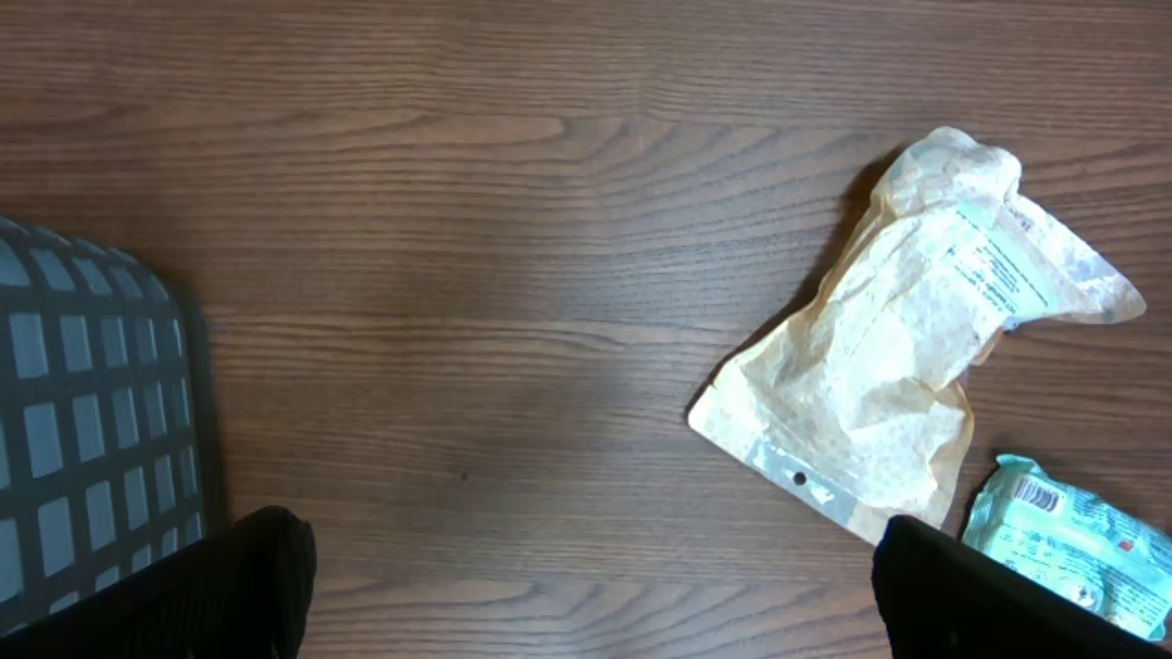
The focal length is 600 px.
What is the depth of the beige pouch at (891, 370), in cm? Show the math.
True size ≈ 20.9 cm
Edges: (782, 486), (1043, 211)
Size in the image = √((1043 - 782)² + (486 - 211)²) = 379 px
Distance from the camera = focal length · true size / size in the image = 600 · 20.9 / 379 = 33.1 cm
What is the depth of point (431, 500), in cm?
36.4
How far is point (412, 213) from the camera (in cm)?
35.9
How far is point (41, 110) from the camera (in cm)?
35.3
